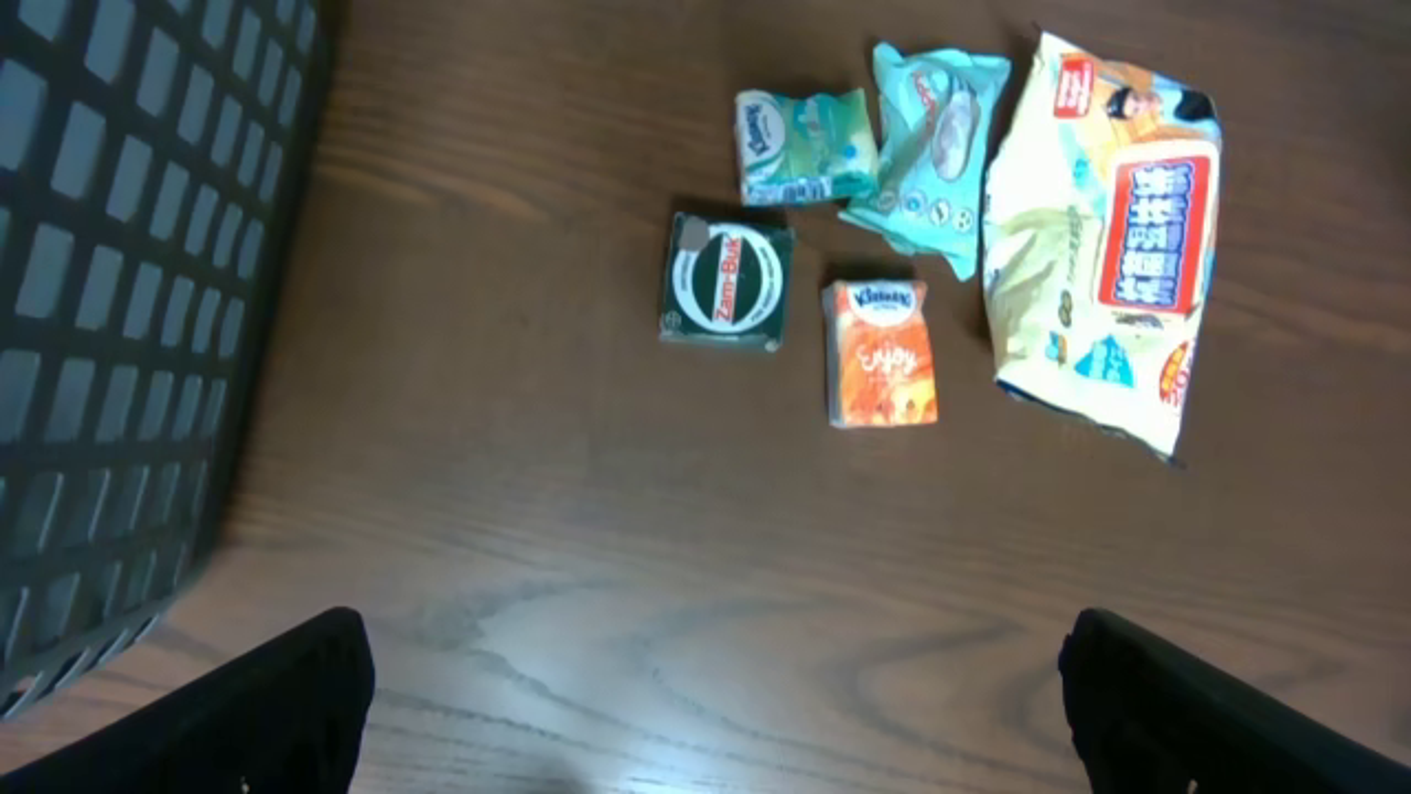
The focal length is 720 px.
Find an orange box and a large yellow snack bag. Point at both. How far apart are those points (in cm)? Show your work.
Orange box: at (880, 353), depth ~ 35.9 cm
Large yellow snack bag: at (1103, 232), depth ~ 38.2 cm
Offset across the image ~ 14.2 cm
Depth offset = 38.2 - 35.9 = 2.3 cm
Distance = sqrt(offset across the image**2 + depth offset**2) = sqrt(14.2**2 + 2.3**2) = 14.4 cm
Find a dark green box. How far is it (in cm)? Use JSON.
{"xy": [726, 281], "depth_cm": 36.4}
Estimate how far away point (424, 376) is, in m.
0.371
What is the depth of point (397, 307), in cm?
37.2
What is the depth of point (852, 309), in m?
0.360
